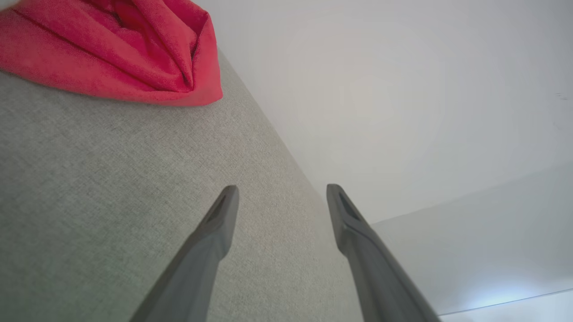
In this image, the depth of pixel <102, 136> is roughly 0.147 m.
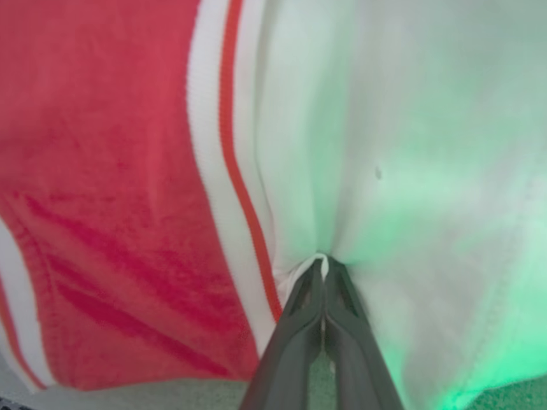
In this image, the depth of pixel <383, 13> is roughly 0.068 m.
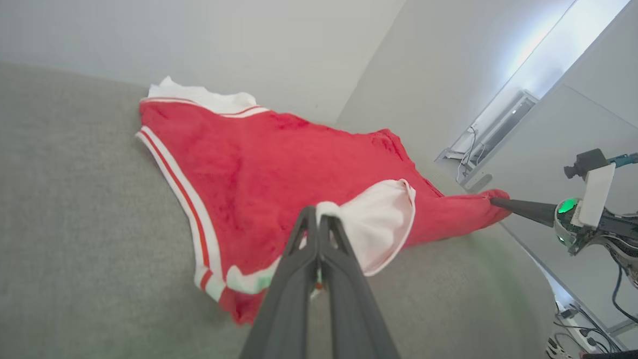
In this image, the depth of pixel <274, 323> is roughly 0.057 m.
